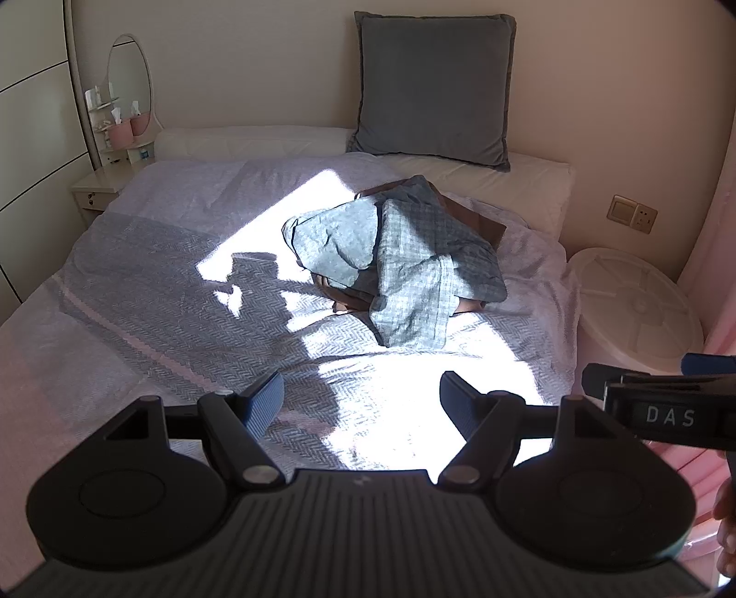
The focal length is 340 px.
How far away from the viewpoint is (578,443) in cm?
6.1

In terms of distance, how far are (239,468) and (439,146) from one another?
871 mm

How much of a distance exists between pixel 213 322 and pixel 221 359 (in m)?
0.093

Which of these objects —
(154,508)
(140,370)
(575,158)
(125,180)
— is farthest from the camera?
(125,180)

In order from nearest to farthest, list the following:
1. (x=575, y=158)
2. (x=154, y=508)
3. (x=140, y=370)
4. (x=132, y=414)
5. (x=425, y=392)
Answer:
(x=154, y=508)
(x=132, y=414)
(x=425, y=392)
(x=140, y=370)
(x=575, y=158)

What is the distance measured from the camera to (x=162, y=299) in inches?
27.15

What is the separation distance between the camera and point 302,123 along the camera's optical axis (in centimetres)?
104.4

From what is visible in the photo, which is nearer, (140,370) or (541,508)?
(541,508)

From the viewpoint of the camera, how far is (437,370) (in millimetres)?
483

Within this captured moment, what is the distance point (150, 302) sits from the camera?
2.256 feet

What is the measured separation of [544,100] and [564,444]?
0.959m

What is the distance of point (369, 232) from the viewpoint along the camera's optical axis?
612 mm

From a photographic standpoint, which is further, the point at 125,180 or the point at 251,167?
the point at 125,180

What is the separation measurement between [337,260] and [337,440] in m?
0.318

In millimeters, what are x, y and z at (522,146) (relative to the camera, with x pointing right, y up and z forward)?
(453, 415, 810)

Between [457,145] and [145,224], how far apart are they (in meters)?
0.839

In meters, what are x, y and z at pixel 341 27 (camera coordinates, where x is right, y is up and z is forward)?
(-0.057, 0.795, 0.786)

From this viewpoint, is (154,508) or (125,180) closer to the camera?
(154,508)

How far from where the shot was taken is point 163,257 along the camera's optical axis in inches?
28.67

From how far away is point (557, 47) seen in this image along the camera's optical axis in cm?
59.5

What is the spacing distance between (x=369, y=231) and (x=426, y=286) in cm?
16.2

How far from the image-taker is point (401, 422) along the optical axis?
45.1 centimetres

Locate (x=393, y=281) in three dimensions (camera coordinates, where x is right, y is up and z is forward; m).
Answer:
(0.051, 0.020, 0.518)
